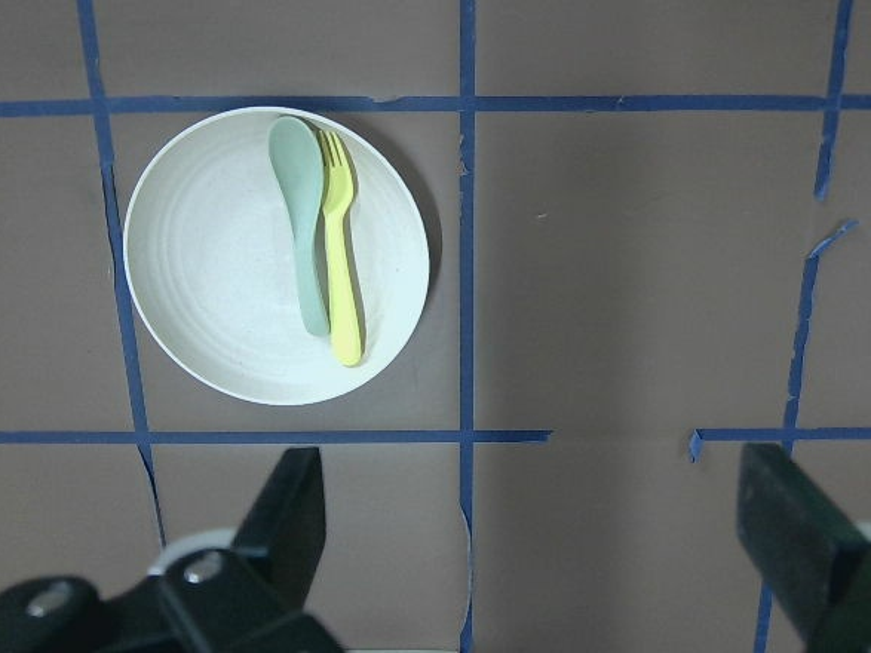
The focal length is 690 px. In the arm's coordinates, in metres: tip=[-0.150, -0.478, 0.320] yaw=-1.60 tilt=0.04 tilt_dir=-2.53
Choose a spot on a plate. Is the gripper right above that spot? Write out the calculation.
Plate: at (208, 236)
Going straight down, the gripper lands at: (494, 237)
Gap right in the image ≈ -0.194 m
Gap up in the image ≈ 0.004 m
Image right, in the arm's axes = (cos(yaw), sin(yaw)) = (cos(-1.60), sin(-1.60)) = (-0.029, -1.000)
Image up, in the arm's axes = (-sin(yaw), cos(yaw)) = (1.000, -0.029)
Move = gap right * image right + gap up * image up = -0.194 * (-0.029, -1.000) + 0.004 * (1.000, -0.029) = (0.010, 0.194) m
Goal = tip + move = (-0.150, -0.478) + (0.010, 0.194) = (-0.140, -0.284) m
Distance to move = sqrt(0.010^2 + 0.194^2) = 0.194 m
Lined up (within 0.02 m)? 0.194 >= 0.02, so no
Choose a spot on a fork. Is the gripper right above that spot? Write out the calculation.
Fork: at (340, 186)
Going straight down, the gripper lands at: (494, 237)
Gap right in the image ≈ -0.100 m
Gap up in the image ≈ 0.038 m
Image right, in the arm's axes = (cos(yaw), sin(yaw)) = (cos(-1.60), sin(-1.60)) = (-0.029, -1.000)
Image up, in the arm's axes = (-sin(yaw), cos(yaw)) = (1.000, -0.029)
Move = gap right * image right + gap up * image up = -0.100 * (-0.029, -1.000) + 0.038 * (1.000, -0.029) = (0.041, 0.099) m
Goal = tip + move = (-0.150, -0.478) + (0.041, 0.099) = (-0.109, -0.379) m
Distance to move = sqrt(0.041^2 + 0.099^2) = 0.107 m
Lined up (within 0.02 m)? 0.107 >= 0.02, so no
